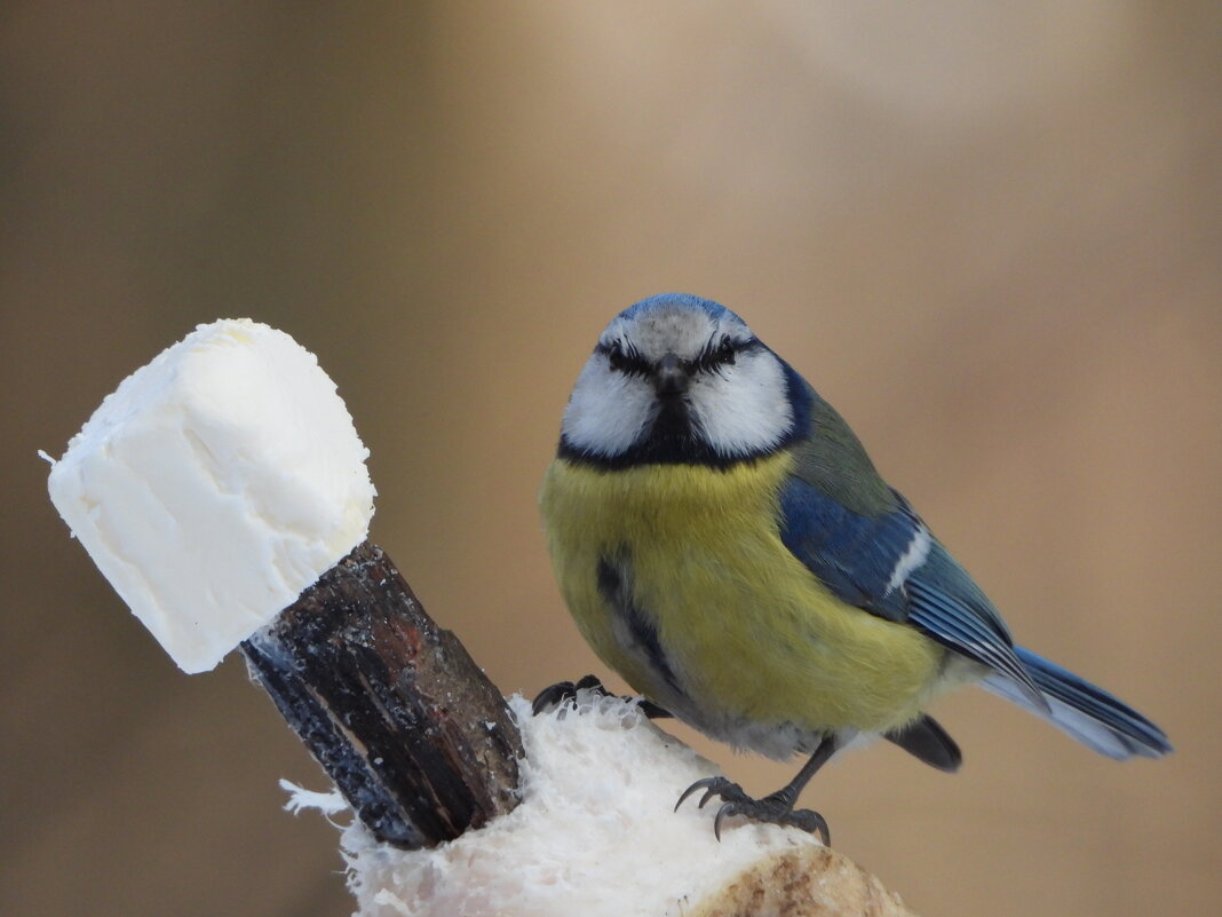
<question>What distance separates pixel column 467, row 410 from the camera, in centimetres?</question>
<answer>42.4</answer>
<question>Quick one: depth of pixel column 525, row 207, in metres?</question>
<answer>0.433</answer>
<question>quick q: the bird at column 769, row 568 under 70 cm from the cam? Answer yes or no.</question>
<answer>Yes</answer>
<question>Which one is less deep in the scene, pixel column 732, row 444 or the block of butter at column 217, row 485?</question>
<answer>block of butter at column 217, row 485</answer>
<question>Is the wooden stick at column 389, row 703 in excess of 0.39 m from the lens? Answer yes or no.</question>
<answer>No</answer>
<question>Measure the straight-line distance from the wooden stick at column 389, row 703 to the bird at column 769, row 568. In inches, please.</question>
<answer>3.3</answer>
